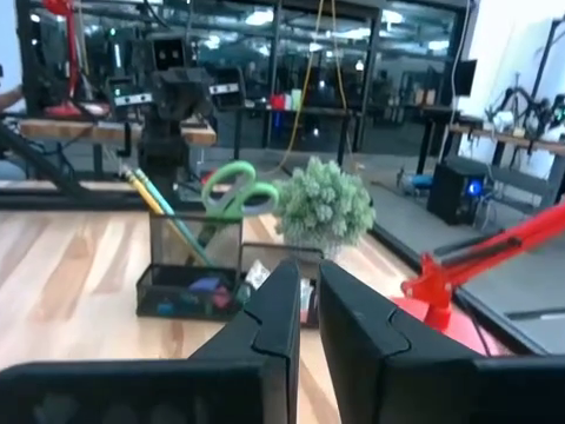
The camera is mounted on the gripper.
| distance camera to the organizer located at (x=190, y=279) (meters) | 0.433 |
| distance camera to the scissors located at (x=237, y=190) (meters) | 0.410 |
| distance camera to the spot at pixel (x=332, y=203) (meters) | 0.495 |
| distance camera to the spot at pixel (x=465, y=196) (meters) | 3.202 |
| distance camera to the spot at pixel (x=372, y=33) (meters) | 4.639 |
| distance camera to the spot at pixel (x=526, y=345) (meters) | 0.389 |
